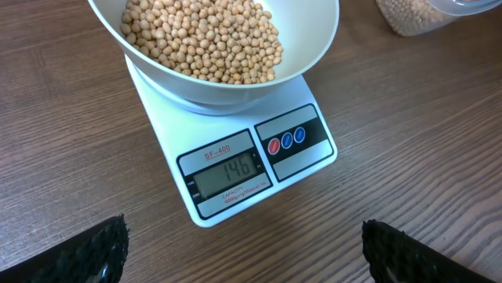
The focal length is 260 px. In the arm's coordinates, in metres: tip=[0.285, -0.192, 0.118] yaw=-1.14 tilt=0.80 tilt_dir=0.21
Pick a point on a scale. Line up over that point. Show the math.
Scale: at (243, 149)
Going straight down, the gripper lands at: (214, 228)
Error right in the picture ≈ 0.019 m
Error up in the picture ≈ 0.065 m
Picture right, in the arm's axes = (cos(yaw), sin(yaw)) = (cos(-1.14), sin(-1.14)) = (0.418, -0.909)
Picture up, in the arm's axes = (-sin(yaw), cos(yaw)) = (0.909, 0.418)
Move = error right × picture right + error up × picture up = 0.019 × (0.418, -0.909) + 0.065 × (0.909, 0.418) = (0.067, 0.010) m
Target = tip + move = (0.285, -0.192) + (0.067, 0.010) = (0.352, -0.182) m
Length of the move = √(0.067² + 0.010²) = 0.068 m
Lined up before the move (within 0.02 m)? 0.068 ≥ 0.02, so no
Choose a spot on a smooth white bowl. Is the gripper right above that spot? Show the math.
Smooth white bowl: at (303, 20)
Going straight down, the gripper lands at: (214, 228)
Error right in the picture ≈ 0.058 m
Error up in the picture ≈ 0.167 m
Picture right, in the arm's axes = (cos(yaw), sin(yaw)) = (cos(-1.14), sin(-1.14)) = (0.418, -0.909)
Picture up, in the arm's axes = (-sin(yaw), cos(yaw)) = (0.909, 0.418)
Move = error right × picture right + error up × picture up = 0.058 × (0.418, -0.909) + 0.167 × (0.909, 0.418) = (0.176, 0.017) m
Target = tip + move = (0.285, -0.192) + (0.176, 0.017) = (0.461, -0.175) m
Length of the move = √(0.176² + 0.017²) = 0.177 m
Lined up (within 0.02 m)? 0.177 ≥ 0.02, so no
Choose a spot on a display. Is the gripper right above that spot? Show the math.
Display: at (225, 175)
Going straight down, the gripper lands at: (214, 228)
Error right in the picture ≈ 0.005 m
Error up in the picture ≈ 0.042 m
Picture right, in the arm's axes = (cos(yaw), sin(yaw)) = (cos(-1.14), sin(-1.14)) = (0.418, -0.909)
Picture up, in the arm's axes = (-sin(yaw), cos(yaw)) = (0.909, 0.418)
Move = error right × picture right + error up × picture up = 0.005 × (0.418, -0.909) + 0.042 × (0.909, 0.418) = (0.040, 0.013) m
Target = tip + move = (0.285, -0.192) + (0.040, 0.013) = (0.325, -0.179) m
Length of the move = √(0.040² + 0.013²) = 0.042 m
Lined up (within 0.02 m)? 0.042 ≥ 0.02, so no
